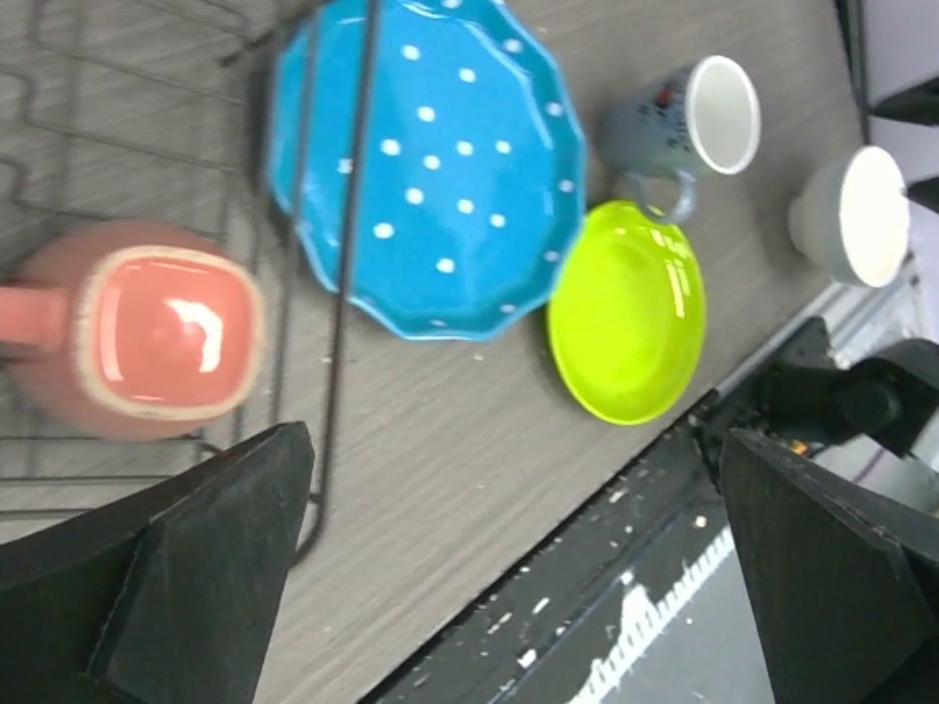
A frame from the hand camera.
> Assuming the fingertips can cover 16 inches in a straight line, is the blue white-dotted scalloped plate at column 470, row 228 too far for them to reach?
No.
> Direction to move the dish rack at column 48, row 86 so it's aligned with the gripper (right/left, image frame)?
right
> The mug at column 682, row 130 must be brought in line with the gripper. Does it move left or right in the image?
left
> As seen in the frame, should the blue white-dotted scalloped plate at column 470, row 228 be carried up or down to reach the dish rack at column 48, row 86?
up
